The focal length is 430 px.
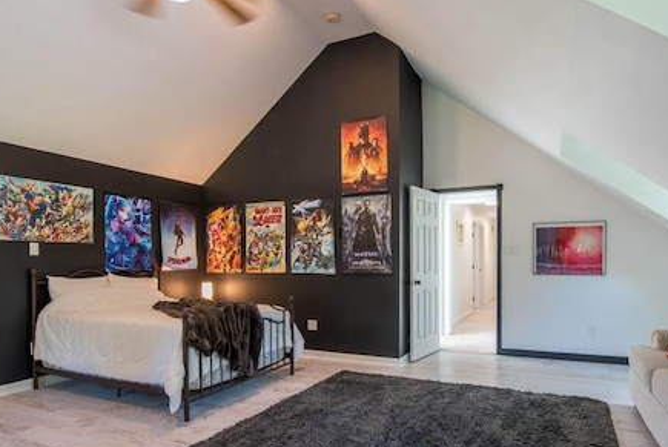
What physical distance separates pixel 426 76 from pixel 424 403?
3.92 metres

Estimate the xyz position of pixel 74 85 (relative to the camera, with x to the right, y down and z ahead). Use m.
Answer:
(-2.30, -1.21, 4.18)

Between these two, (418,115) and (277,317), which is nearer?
(277,317)

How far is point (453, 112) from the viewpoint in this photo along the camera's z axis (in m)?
5.55

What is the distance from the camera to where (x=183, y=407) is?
3.37 metres

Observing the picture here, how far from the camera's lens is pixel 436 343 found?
17.8ft

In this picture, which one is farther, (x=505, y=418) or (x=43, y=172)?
(x=43, y=172)

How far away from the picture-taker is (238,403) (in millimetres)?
3616

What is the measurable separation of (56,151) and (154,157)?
1.02 m

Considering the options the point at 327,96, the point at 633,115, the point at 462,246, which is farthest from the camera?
the point at 462,246

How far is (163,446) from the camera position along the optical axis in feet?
9.20

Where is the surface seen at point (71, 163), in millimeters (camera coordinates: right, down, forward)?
(-2746, -605, 4843)

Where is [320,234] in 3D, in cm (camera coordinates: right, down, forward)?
(-15, 15, 532)

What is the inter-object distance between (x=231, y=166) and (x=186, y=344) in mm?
3363

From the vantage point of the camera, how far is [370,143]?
5084mm

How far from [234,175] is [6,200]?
251 centimetres

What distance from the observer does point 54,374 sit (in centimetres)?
405

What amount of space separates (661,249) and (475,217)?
4.93 m

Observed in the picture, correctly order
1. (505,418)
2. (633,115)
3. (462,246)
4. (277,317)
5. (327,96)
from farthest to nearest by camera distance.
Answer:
(462,246) > (327,96) > (277,317) > (505,418) > (633,115)

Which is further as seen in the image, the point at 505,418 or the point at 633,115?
the point at 505,418

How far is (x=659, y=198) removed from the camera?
3.84 m

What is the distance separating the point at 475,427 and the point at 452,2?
9.54 feet

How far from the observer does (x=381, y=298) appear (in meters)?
4.87
